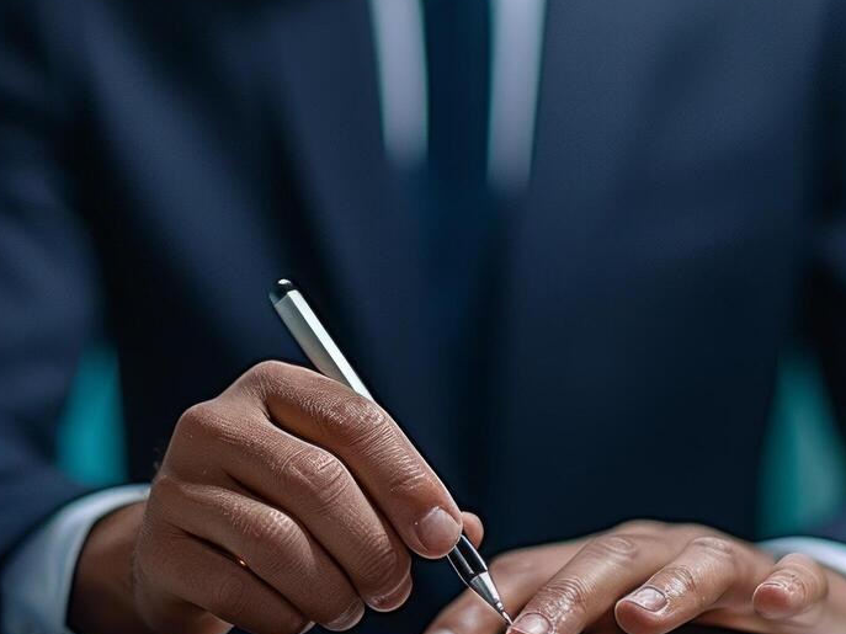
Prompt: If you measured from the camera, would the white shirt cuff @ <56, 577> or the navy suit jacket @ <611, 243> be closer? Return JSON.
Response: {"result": "white shirt cuff"}

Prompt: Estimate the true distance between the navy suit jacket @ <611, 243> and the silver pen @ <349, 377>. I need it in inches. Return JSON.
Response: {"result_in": 14.1}

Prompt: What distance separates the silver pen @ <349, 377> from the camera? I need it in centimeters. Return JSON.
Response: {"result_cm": 75.7}

